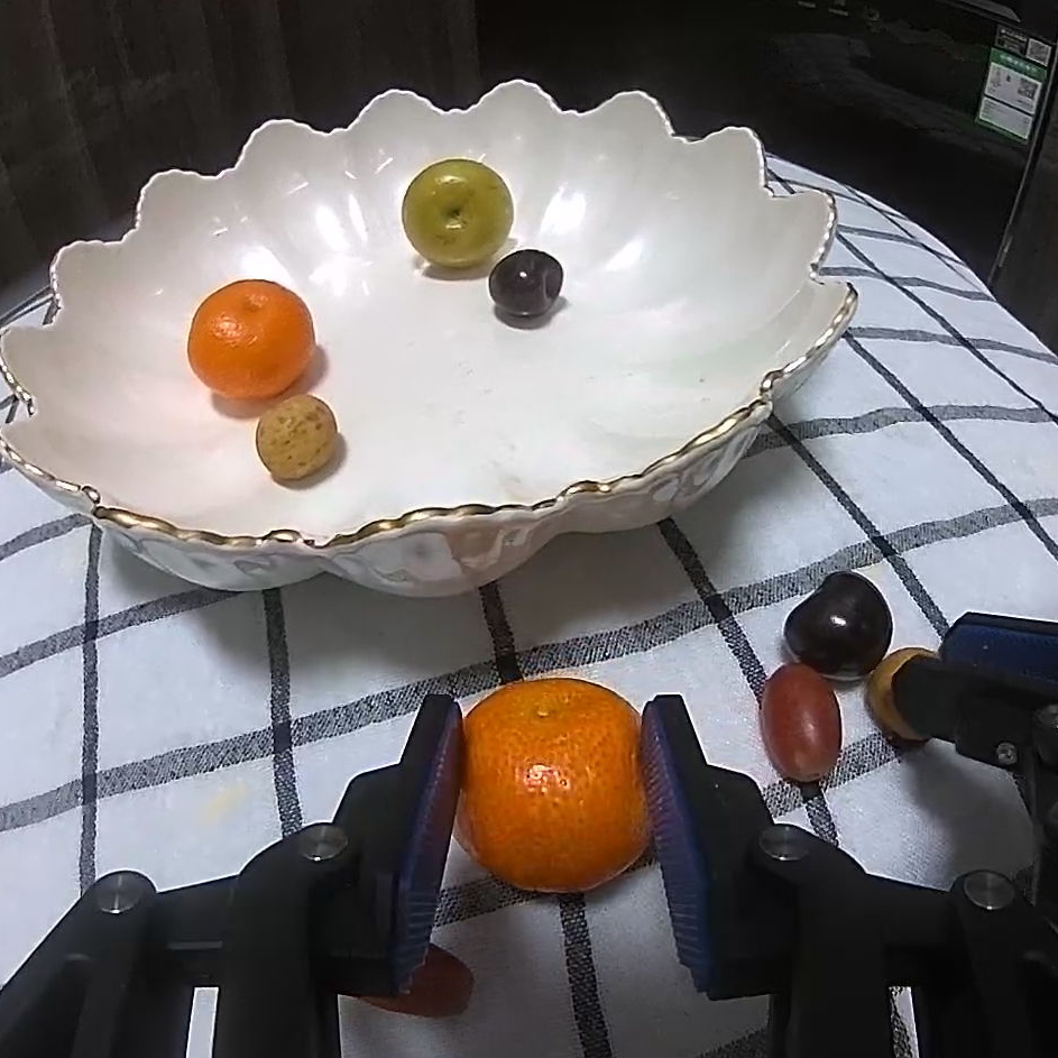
Input: Does the orange fruit seen at (251, 338) lie within pixel columns width / 2 to width?
Output: No.
Input: Putting the orange fruit seen at (251, 338) and the dark round fruit seen at (526, 287) in a lunchbox without changing their sideways order in the image, on which side does the dark round fruit seen at (526, 287) end up: right or left?
Output: Right.
